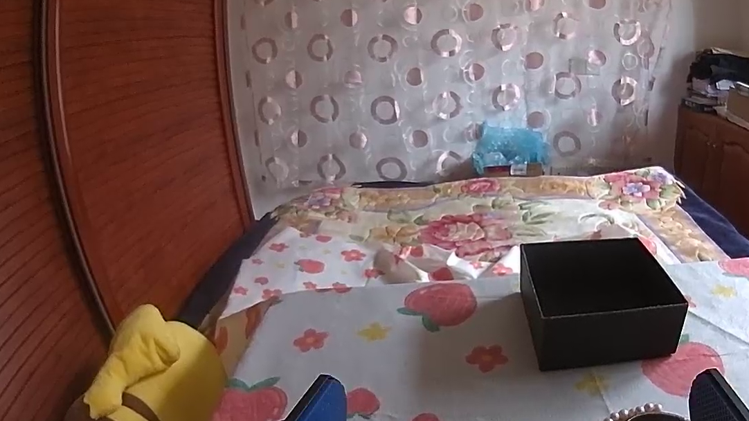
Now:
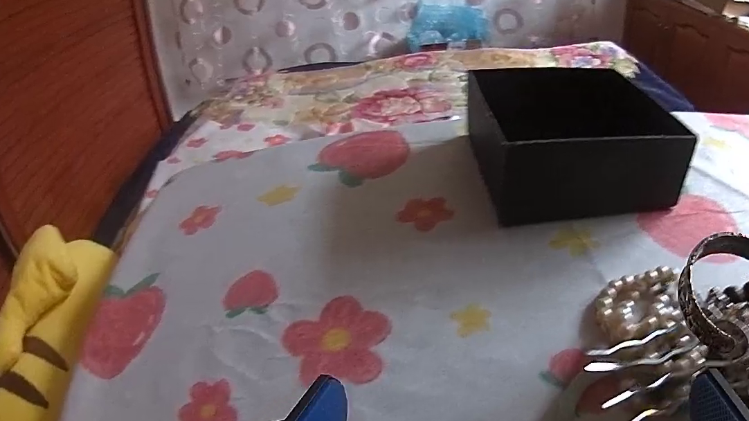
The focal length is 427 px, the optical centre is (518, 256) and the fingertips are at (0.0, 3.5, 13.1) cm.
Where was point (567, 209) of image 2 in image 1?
[589, 359]
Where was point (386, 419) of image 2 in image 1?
out of view
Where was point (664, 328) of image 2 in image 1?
out of view
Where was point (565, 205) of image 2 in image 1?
[588, 356]
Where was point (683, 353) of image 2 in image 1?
out of view
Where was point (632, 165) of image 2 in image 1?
[639, 328]
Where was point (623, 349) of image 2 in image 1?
out of view
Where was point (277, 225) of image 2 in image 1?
[375, 356]
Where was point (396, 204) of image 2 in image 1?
[465, 349]
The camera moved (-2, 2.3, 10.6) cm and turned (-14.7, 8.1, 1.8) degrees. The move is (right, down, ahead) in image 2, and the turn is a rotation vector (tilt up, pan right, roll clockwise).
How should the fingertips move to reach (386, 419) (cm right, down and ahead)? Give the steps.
In image 1: out of view, so can't triangulate
Depth by eye ≈ 16.2 cm
Right of the camera ≈ -5.5 cm
Down from the camera ≈ 6.7 cm
Offset = (right, down, depth) - fingertips = (-5.5, 6.7, 16.2) - (0.0, 3.5, 13.1) = (-5.5, 3.2, 3.1) cm
If I closed now, would that point be between the fingertips? no
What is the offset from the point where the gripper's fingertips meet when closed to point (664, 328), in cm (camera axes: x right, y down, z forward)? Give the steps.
In image 1: out of view, so can't triangulate
Depth by eye ≈ 18.2 cm
Right of the camera ≈ 6.6 cm
Down from the camera ≈ 3.2 cm
Offset = (right, down, depth) - fingertips = (6.6, 3.2, 18.2) - (0.0, 3.5, 13.1) = (6.6, -0.3, 5.1) cm
If I closed now, would that point be between the fingertips? no
